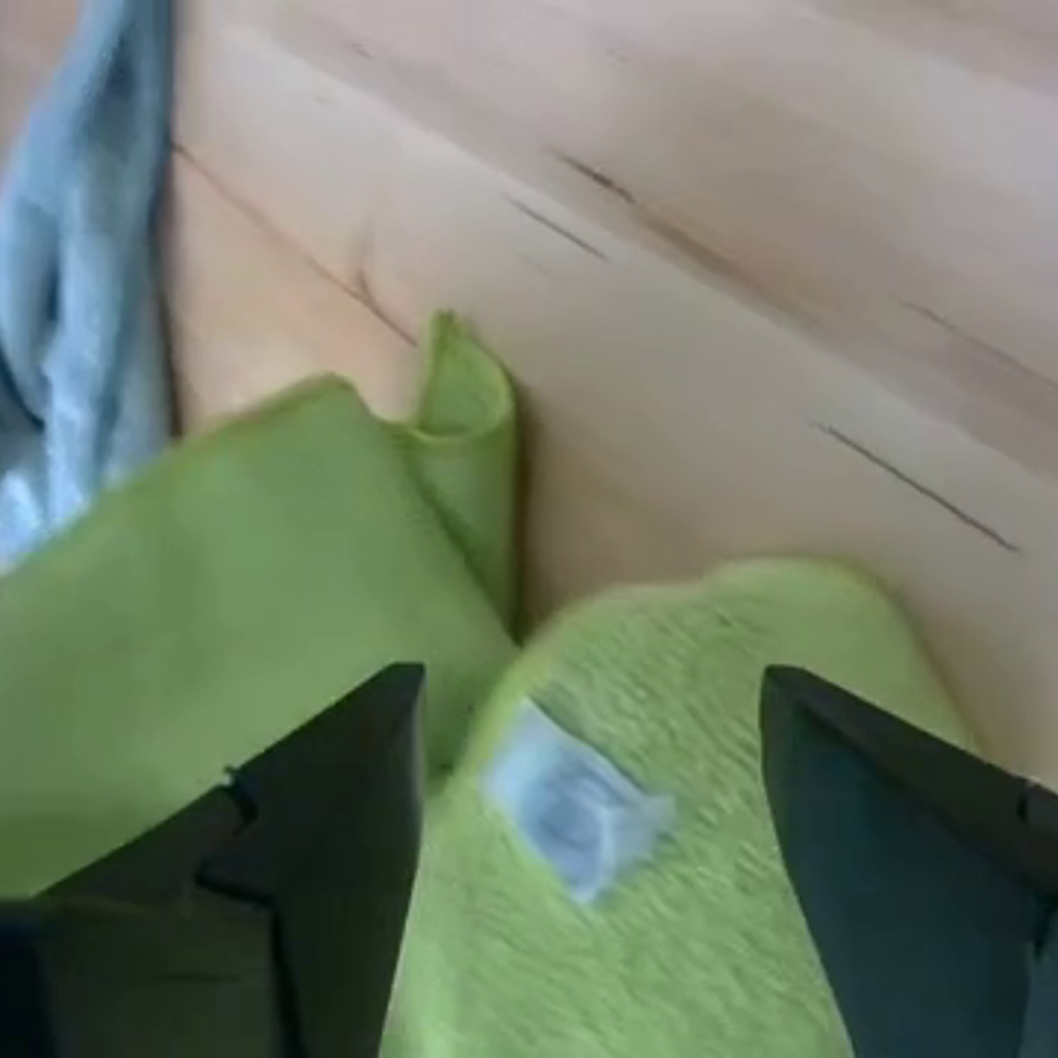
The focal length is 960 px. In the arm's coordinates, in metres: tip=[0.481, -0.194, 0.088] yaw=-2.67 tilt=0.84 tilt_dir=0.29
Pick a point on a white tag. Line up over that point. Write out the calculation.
White tag: at (589, 821)
Spot straight below the gripper: (856, 604)
Error right in the picture ≈ -0.022 m
Error up in the picture ≈ -0.032 m
Picture right, in the arm's axes = (cos(yaw), sin(yaw)) = (cos(-2.67), sin(-2.67)) = (-0.891, -0.454)
Picture up, in the arm's axes = (-sin(yaw), cos(yaw)) = (0.454, -0.891)
Move = error right · picture right + error up · picture up = -0.022 · (-0.891, -0.454) + (-0.032) · (0.454, -0.891) = (0.005, 0.039) m
Goal = tip + move = (0.481, -0.194) + (0.005, 0.039) = (0.486, -0.155) m
Distance to move = √(0.005² + 0.039²) = 0.039 m
Already lined up (within 0.02 m)? 0.039 ≥ 0.02, so no
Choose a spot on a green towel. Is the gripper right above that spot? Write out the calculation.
Green towel: at (295, 559)
Spot straight below the gripper: (856, 604)
Error right in the picture ≈ -0.095 m
Error up in the picture ≈ -0.002 m
Picture right, in the arm's axes = (cos(yaw), sin(yaw)) = (cos(-2.67), sin(-2.67)) = (-0.891, -0.454)
Picture up, in the arm's axes = (-sin(yaw), cos(yaw)) = (0.454, -0.891)
Move = error right · picture right + error up · picture up = -0.095 · (-0.891, -0.454) + (-0.002) · (0.454, -0.891) = (0.084, 0.045) m
Goal = tip + move = (0.481, -0.194) + (0.084, 0.045) = (0.565, -0.149) m
Distance to move = √(0.084² + 0.045²) = 0.095 m
Lined up (within 0.02 m)? 0.095 ≥ 0.02, so no
